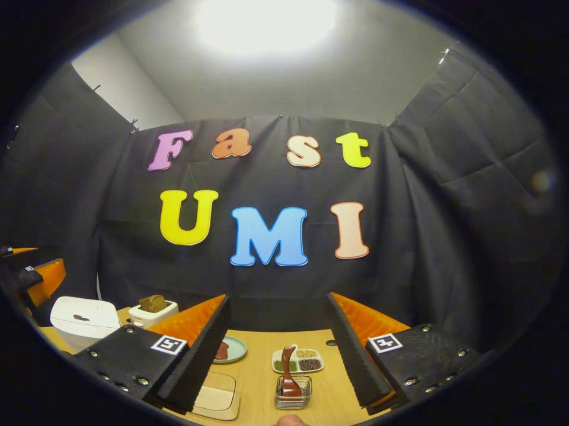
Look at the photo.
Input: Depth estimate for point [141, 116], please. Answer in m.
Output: ~1.611m.
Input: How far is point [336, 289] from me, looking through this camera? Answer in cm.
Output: ~81.4cm.
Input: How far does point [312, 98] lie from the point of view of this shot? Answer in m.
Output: ~2.279m.
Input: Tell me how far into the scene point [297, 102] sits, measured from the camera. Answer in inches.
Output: ~93.9in.
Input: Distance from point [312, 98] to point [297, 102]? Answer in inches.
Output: ~9.3in.
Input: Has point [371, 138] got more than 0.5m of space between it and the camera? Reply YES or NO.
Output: YES.
